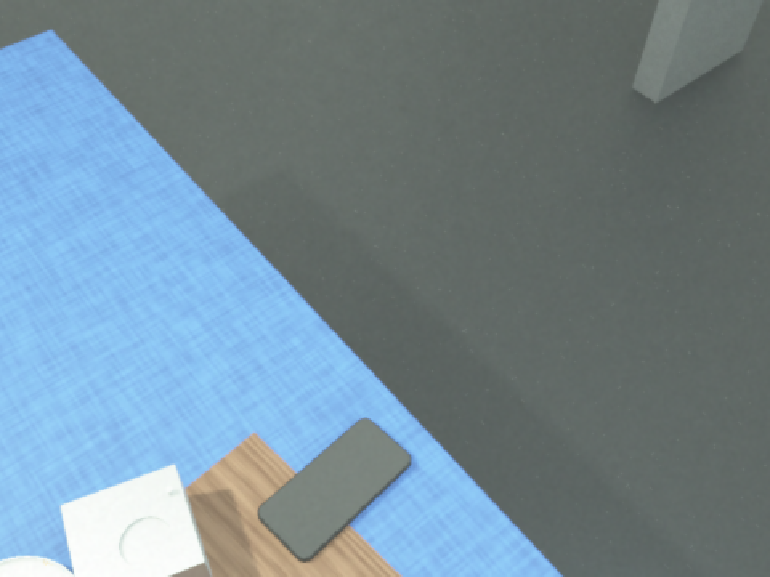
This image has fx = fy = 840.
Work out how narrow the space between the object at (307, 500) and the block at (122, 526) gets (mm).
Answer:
57 mm
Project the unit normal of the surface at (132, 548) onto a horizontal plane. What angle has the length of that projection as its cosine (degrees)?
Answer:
90 deg
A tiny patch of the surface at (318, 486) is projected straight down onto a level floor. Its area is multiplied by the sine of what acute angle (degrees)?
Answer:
90 deg
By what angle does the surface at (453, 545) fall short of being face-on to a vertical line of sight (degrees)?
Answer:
0 deg
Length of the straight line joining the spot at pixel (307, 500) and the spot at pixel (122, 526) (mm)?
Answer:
175 mm
